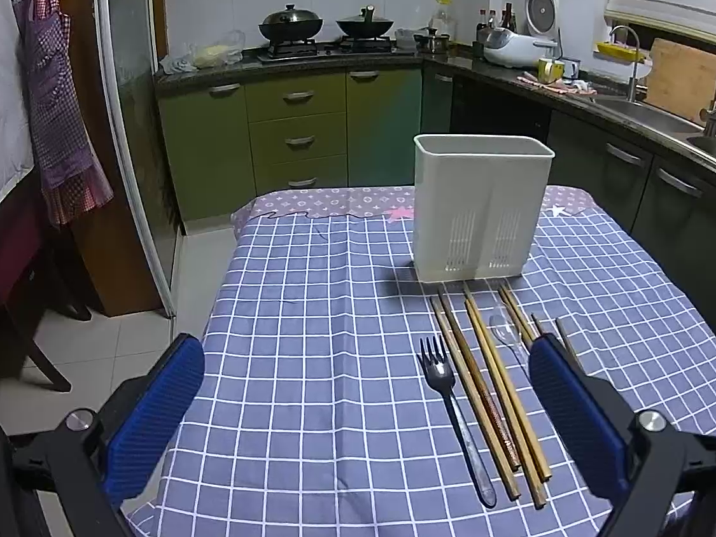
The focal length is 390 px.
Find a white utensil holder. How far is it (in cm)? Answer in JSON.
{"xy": [481, 188], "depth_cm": 38.0}
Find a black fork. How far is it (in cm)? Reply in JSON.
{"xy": [435, 363], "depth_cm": 34.2}
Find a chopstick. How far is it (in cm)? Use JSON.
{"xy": [477, 404], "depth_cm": 29.8}
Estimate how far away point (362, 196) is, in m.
0.64
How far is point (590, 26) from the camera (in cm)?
137.3
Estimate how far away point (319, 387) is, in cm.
32.2
